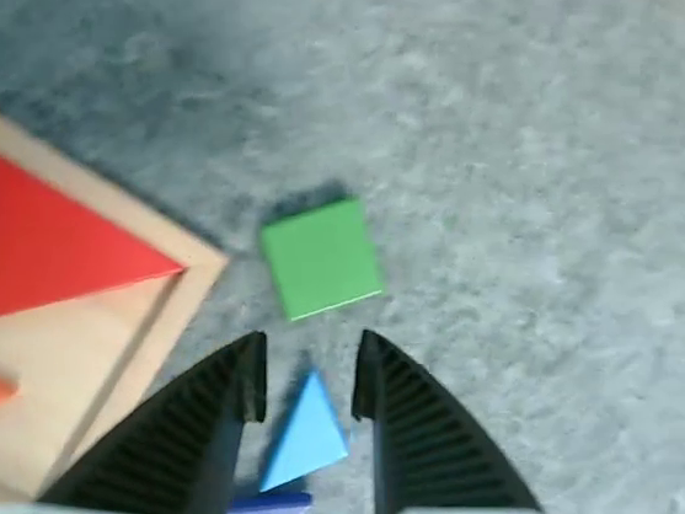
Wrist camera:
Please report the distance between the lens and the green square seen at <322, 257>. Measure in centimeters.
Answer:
Approximately 19.2 cm.
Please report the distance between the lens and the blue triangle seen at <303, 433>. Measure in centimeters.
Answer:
Approximately 19.5 cm.
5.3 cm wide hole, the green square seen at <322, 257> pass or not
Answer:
Yes.
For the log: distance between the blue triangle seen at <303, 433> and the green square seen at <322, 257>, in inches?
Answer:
Approximately 2.5 in.
